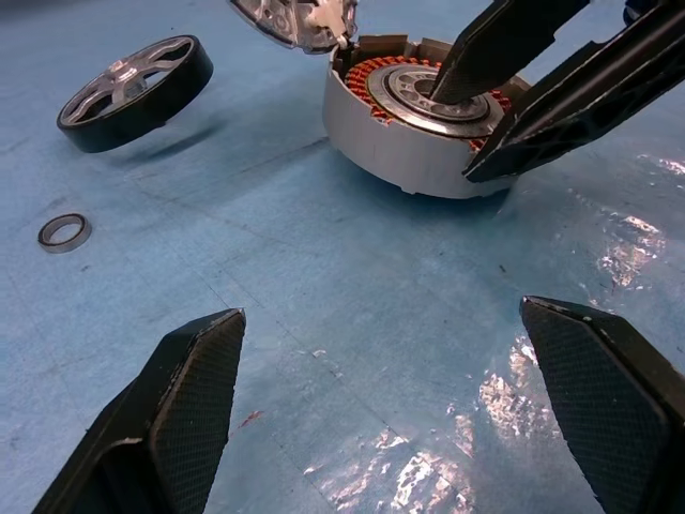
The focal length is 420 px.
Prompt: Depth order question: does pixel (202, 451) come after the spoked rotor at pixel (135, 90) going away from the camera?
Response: No

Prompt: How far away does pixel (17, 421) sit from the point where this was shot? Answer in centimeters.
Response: About 12.7 centimeters

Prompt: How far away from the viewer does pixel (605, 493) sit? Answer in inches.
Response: About 2.9 inches

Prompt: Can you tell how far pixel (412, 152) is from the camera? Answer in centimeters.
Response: About 15.2 centimeters

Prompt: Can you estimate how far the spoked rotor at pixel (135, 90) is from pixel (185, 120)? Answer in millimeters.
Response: About 29 millimeters

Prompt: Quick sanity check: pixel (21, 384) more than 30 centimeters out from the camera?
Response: No

